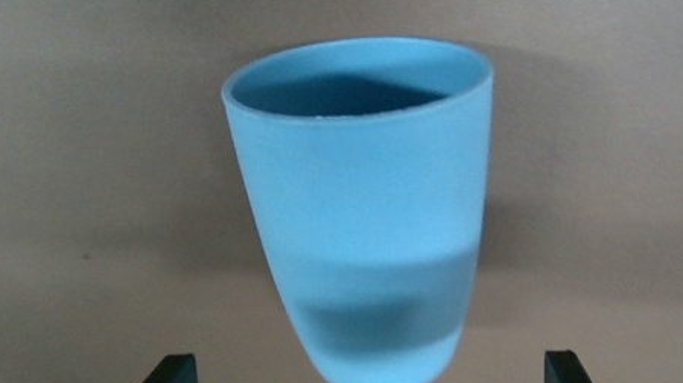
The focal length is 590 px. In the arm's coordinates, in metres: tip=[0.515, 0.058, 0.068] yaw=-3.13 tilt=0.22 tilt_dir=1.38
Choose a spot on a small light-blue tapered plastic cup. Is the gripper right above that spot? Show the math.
Small light-blue tapered plastic cup: at (362, 132)
Where the gripper would land: (378, 327)
Gap right in the image ~ -0.002 m
Gap up in the image ~ 0.065 m
Image right, in the arm's axes = (cos(yaw), sin(yaw)) = (cos(-3.13), sin(-3.13)) = (-1.000, -0.012)
Image up, in the arm's axes = (-sin(yaw), cos(yaw)) = (0.012, -1.000)
Move = gap right * image right + gap up * image up = -0.002 * (-1.000, -0.012) + 0.065 * (0.012, -1.000) = (0.003, -0.065) m
Goal = tip + move = (0.515, 0.058) + (0.003, -0.065) = (0.518, -0.007) m
Length of the move = sqrt(0.003**2 + (-0.065)**2) = 0.065 m
Lined up (within 0.02 m)? 0.065 >= 0.02, so no
